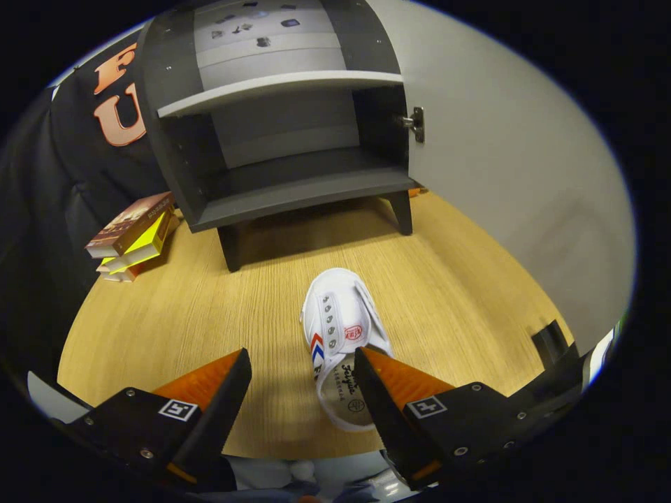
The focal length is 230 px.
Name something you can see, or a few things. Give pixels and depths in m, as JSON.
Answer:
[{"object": "metal hinge", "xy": [414, 124], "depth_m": 0.265}, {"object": "shoe cabinet", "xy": [277, 119], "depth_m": 0.447}]

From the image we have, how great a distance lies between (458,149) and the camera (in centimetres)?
21.2

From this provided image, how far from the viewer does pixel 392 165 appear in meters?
0.39

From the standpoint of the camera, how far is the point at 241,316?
289 mm

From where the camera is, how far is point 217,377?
96mm

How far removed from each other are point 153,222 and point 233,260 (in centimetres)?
27.4

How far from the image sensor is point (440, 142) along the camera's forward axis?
0.23 m

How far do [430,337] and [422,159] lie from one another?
0.27 m

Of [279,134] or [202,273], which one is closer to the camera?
[202,273]

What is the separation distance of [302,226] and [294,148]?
0.811ft

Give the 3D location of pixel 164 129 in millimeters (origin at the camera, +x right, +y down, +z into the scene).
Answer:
(-203, -182, 185)

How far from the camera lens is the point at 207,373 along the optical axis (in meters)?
0.10

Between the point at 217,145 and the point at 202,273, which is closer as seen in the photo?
the point at 202,273

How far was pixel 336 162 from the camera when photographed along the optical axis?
42.7 centimetres

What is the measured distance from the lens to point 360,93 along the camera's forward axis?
0.40 meters

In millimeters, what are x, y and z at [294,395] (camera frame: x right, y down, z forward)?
(-38, 179, 200)

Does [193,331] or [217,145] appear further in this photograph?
[217,145]

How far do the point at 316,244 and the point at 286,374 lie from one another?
0.26 meters
